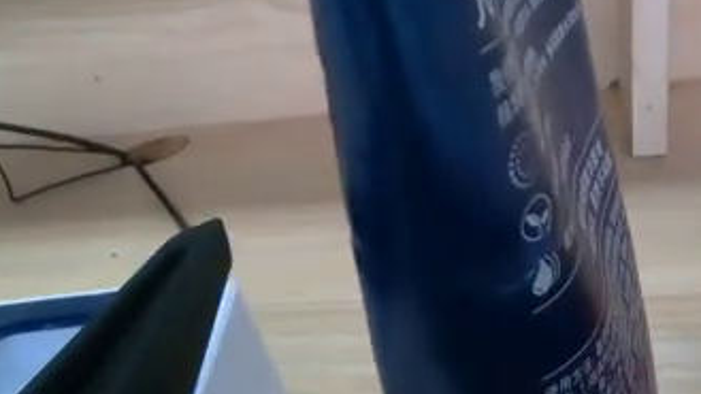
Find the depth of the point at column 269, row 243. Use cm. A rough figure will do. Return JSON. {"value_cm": 37}
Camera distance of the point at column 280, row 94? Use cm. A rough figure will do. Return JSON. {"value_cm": 50}
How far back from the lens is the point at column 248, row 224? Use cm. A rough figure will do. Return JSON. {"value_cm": 39}
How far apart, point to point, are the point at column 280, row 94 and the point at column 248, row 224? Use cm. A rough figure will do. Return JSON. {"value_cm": 14}
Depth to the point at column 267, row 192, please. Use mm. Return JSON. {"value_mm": 420}
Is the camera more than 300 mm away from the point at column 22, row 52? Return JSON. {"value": true}
